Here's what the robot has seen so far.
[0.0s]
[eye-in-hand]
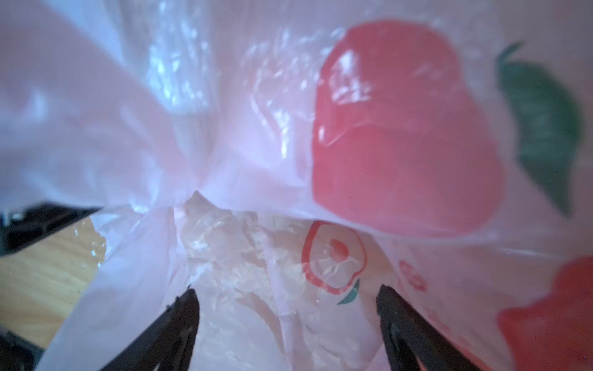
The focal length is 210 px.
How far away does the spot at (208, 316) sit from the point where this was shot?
7.2 inches

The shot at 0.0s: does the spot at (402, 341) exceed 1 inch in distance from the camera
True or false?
true

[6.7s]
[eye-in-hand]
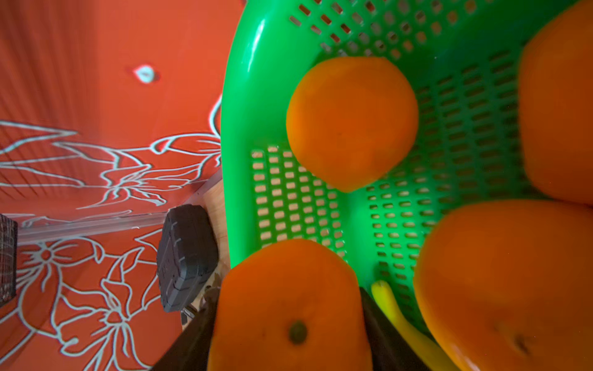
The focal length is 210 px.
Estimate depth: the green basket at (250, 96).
5.3 inches

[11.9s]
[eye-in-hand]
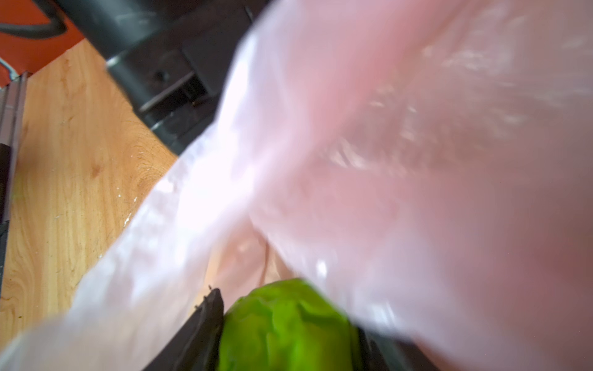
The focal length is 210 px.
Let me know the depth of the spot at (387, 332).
2.8 inches

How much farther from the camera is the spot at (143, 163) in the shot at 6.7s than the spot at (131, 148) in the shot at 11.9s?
3.8 inches

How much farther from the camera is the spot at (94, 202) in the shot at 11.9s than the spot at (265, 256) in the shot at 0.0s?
2.4 inches

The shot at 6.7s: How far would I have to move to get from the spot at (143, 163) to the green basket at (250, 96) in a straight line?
11.9 inches

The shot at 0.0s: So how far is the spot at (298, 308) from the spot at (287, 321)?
0.6 inches

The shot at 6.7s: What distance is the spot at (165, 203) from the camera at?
23.6 inches

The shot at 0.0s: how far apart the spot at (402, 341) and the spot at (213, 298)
6.0 inches

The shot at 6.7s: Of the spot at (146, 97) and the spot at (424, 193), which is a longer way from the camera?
the spot at (146, 97)

